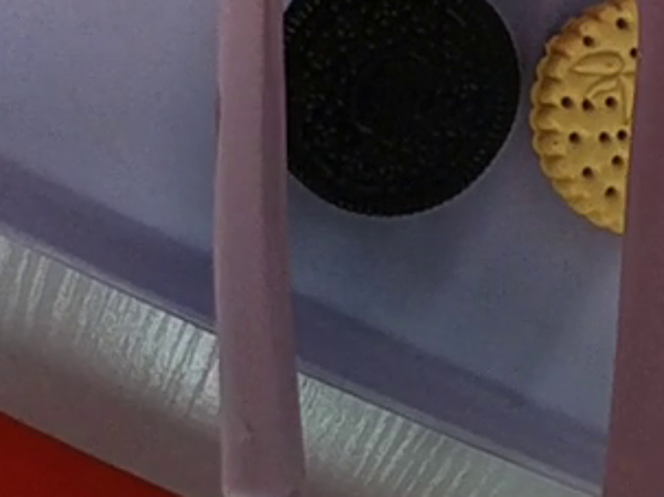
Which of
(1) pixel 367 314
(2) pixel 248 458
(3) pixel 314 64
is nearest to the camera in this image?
(2) pixel 248 458

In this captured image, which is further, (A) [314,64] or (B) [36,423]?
(B) [36,423]

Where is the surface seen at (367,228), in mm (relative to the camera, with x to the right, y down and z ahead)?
(7, -4, 147)

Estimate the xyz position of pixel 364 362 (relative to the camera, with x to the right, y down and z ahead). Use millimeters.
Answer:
(7, 23, 150)

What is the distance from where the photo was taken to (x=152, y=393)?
0.159 meters

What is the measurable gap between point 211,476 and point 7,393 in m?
0.051

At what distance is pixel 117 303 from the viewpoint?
15.4cm

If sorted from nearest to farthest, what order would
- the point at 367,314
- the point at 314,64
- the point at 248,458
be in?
the point at 248,458 < the point at 314,64 < the point at 367,314

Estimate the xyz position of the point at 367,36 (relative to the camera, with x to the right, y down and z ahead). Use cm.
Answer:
(0.5, -3.7, 12.8)

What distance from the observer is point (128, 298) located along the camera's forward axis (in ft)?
0.505

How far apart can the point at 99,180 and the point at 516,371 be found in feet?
0.309

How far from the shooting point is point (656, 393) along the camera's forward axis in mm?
61

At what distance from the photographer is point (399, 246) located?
0.148m

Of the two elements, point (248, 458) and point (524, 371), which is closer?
point (248, 458)

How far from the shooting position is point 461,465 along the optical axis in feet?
0.537

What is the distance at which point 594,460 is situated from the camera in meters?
0.156

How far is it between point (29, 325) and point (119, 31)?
6.4cm

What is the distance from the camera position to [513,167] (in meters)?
0.144

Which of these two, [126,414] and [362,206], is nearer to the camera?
[362,206]

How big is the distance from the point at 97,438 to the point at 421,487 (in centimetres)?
7.5

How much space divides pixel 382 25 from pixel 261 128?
2.40 inches

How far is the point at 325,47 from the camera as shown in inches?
5.07

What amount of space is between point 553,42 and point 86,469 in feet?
0.429
